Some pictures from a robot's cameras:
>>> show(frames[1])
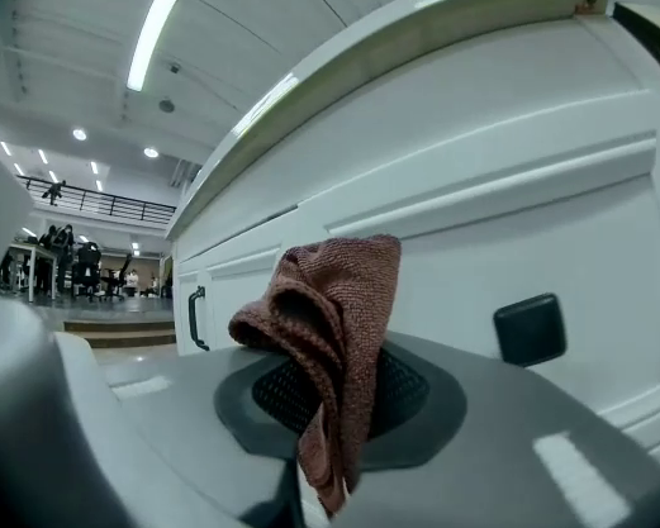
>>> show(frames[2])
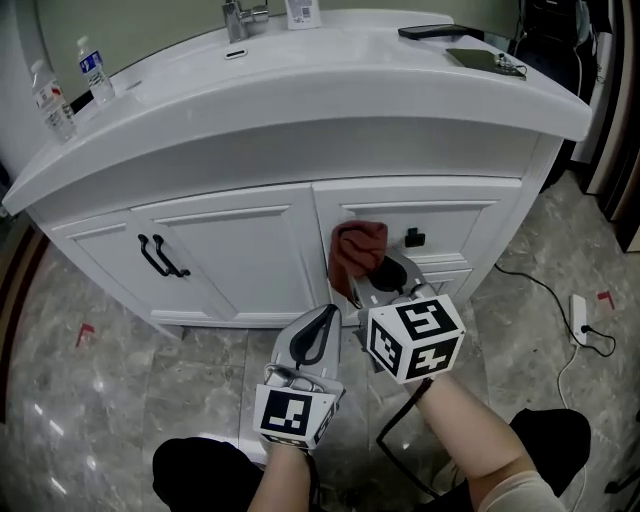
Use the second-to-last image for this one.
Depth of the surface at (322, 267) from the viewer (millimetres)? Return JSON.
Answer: {"estimate_mm": 83}
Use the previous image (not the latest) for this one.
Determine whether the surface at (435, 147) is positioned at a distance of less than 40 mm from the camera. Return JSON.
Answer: {"estimate": false}
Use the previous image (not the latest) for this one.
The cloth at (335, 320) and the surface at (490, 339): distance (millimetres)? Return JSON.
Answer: {"estimate_mm": 85}
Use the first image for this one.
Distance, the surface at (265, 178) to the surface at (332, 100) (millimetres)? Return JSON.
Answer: {"estimate_mm": 119}
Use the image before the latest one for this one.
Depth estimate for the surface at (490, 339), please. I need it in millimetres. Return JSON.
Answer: {"estimate_mm": 81}
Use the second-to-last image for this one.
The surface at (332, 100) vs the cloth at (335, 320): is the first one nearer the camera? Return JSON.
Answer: {"estimate": false}
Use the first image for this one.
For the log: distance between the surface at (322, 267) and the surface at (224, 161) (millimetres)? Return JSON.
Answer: {"estimate_mm": 255}
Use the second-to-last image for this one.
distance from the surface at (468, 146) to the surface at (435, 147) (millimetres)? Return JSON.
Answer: {"estimate_mm": 19}
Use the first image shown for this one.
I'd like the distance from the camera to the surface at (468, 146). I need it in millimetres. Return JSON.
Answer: {"estimate_mm": 75}
